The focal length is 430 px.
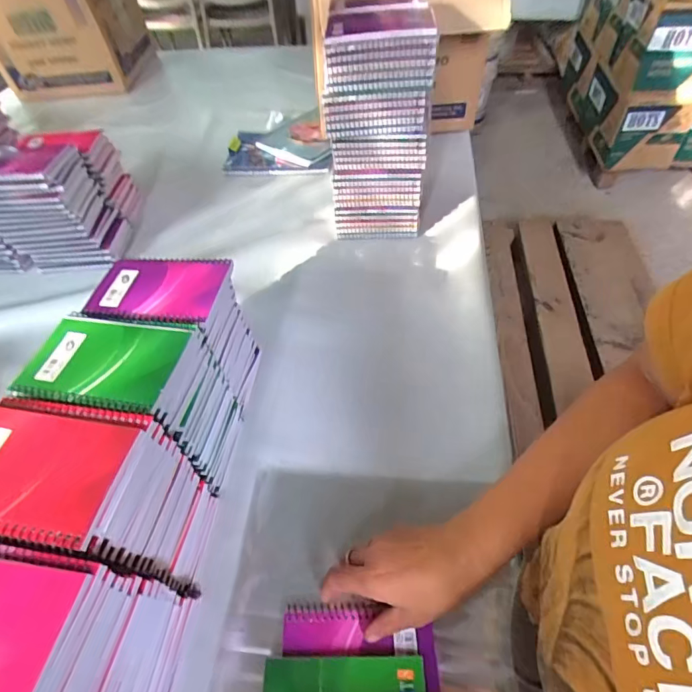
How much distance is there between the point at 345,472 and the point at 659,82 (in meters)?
1.933

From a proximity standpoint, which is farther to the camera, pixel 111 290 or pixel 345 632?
pixel 111 290

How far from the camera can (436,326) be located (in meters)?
0.592

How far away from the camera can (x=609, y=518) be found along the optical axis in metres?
0.223

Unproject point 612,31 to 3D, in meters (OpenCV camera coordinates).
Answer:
(1.032, -1.216, 1.683)

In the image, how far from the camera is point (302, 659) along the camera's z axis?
36.6 cm

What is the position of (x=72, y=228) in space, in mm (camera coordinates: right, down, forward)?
(-413, -178, 657)

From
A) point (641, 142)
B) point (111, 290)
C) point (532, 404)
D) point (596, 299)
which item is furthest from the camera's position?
point (641, 142)

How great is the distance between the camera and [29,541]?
0.269 meters

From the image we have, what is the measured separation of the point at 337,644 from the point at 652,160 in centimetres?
218.1

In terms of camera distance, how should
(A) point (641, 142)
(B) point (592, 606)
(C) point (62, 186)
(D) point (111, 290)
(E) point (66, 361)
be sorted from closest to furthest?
1. (B) point (592, 606)
2. (E) point (66, 361)
3. (D) point (111, 290)
4. (C) point (62, 186)
5. (A) point (641, 142)

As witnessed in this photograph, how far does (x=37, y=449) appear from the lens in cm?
30.4

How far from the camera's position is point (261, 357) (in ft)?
1.824

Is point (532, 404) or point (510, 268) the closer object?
point (532, 404)

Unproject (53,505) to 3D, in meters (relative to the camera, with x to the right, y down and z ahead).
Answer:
(-0.188, 0.103, 0.279)

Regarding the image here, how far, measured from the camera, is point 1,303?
68.0cm

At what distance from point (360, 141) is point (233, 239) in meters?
0.331

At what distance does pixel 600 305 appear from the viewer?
1411mm

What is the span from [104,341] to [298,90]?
1.081 m

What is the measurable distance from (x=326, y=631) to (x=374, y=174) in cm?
56.0

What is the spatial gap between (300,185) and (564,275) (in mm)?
1073

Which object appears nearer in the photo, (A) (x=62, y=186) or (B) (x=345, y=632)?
(B) (x=345, y=632)

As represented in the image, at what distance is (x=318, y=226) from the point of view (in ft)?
2.429
